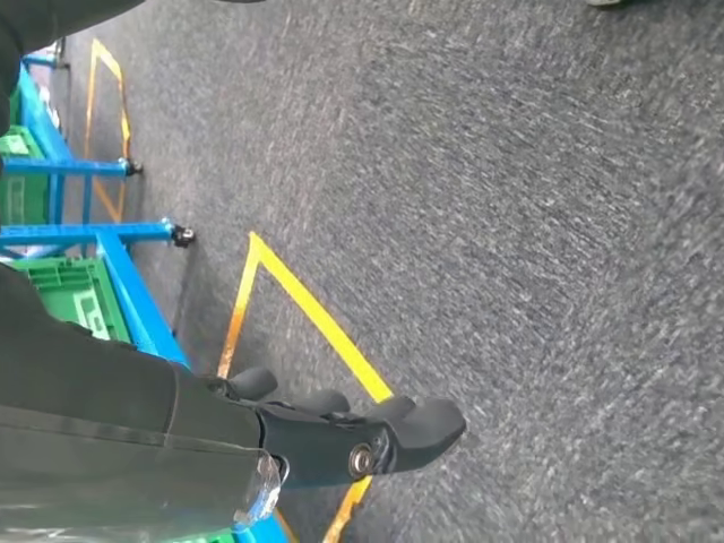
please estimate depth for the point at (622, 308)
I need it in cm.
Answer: 40.0 cm
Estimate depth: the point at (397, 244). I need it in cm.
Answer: 56.3 cm
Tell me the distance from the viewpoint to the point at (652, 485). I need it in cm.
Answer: 39.2 cm
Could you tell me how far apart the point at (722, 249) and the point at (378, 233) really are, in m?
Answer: 0.328 m
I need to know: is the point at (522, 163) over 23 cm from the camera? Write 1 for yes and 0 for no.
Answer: 1
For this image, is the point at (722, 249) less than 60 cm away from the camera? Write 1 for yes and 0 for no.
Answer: 1
